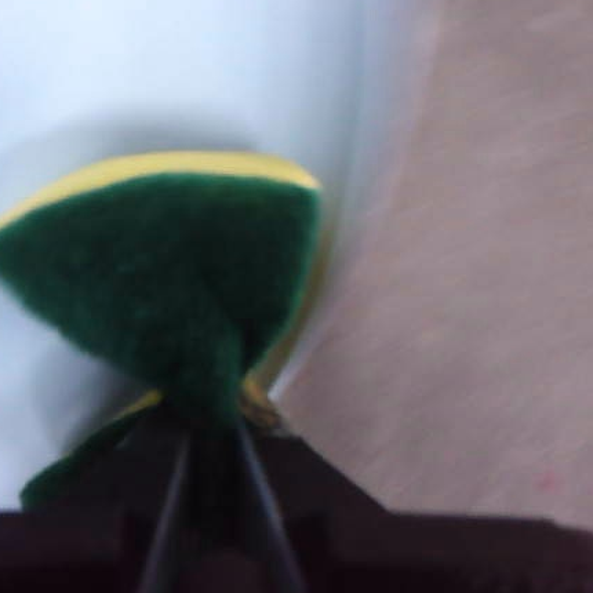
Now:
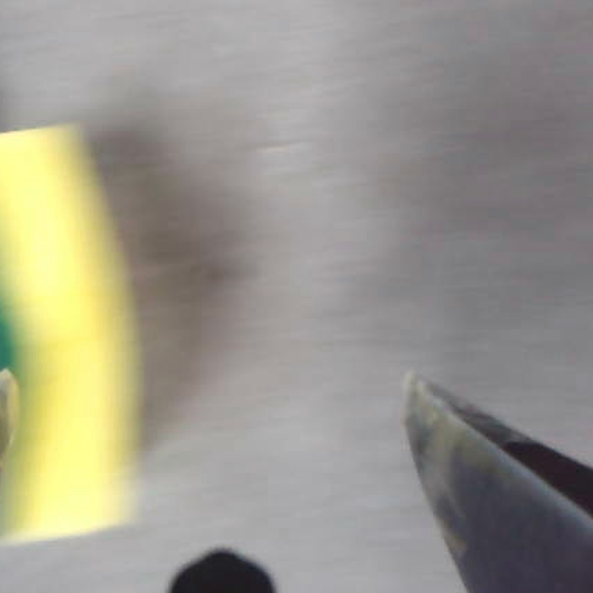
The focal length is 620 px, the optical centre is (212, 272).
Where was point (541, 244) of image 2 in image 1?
[468, 343]
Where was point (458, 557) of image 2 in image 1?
on the gripper
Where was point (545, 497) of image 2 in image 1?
on the gripper
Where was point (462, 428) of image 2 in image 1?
on the gripper
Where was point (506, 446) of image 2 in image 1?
on the gripper
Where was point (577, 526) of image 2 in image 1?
on the gripper
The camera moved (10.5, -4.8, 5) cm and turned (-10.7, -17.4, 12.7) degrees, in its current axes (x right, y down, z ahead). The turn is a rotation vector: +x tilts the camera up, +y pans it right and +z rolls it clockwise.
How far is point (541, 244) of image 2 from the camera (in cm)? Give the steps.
In image 1: (468, 343)
Lens distortion: small
With the camera's turn undone = (468, 343) rotated by (10.7, 17.4, -12.7) degrees = (728, 135)
Shift in x = 728 − 541 = 187 px
Pixels from centre = 728 − 212 = 516 px
Depth = (focal length × move right − pixels from centre × move ahead) / shift = (620 × 10.5 − 516 × 5) / 187 = (6510 − 2580) / 187 = 3930 / 187 = 21.0 cm
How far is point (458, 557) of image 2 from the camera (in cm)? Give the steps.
In image 1: it moves with the camera, so can't triangulate
Estimated depth ≈ 11.2 cm
